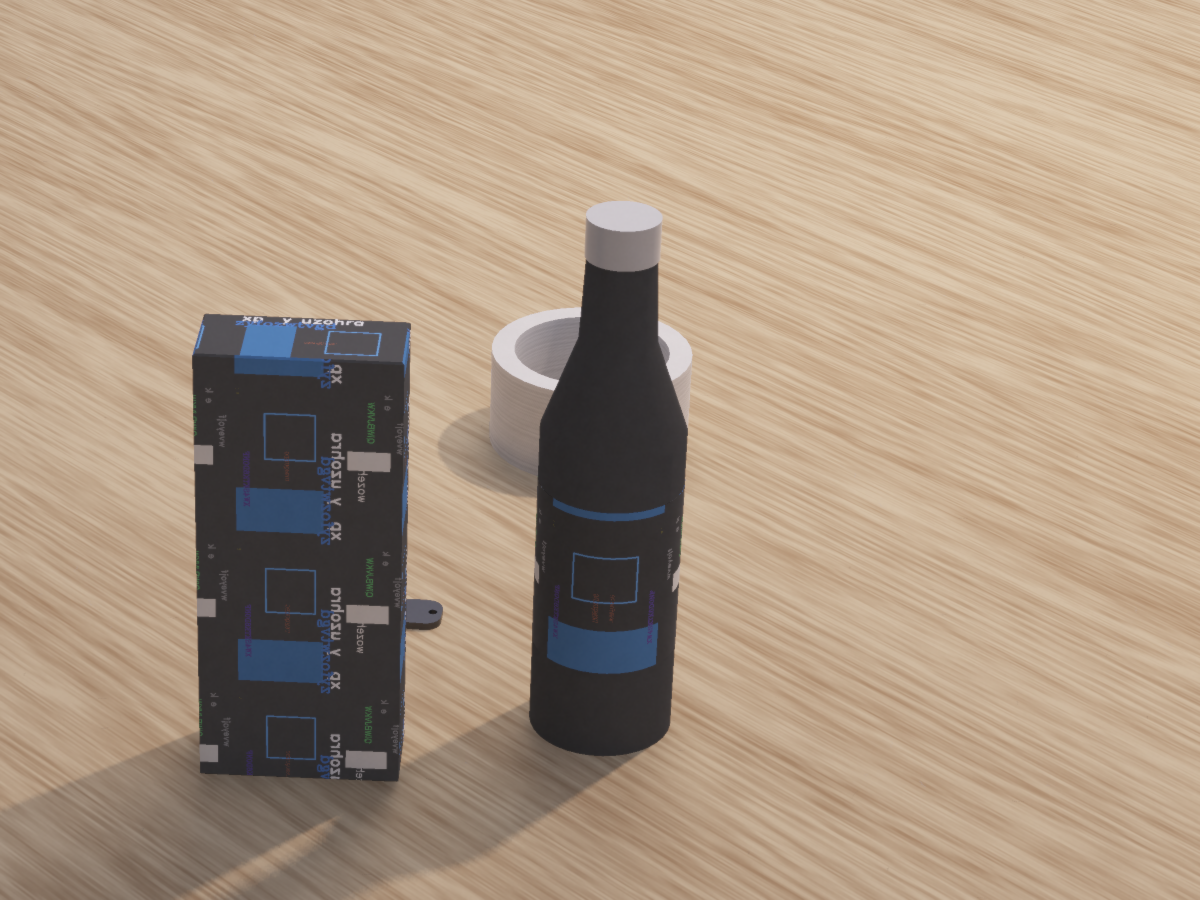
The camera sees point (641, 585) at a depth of 1.30 m.
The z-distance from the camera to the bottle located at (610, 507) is 1.28 m.
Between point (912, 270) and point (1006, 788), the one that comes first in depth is point (1006, 788).
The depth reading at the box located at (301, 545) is 1.26 m.
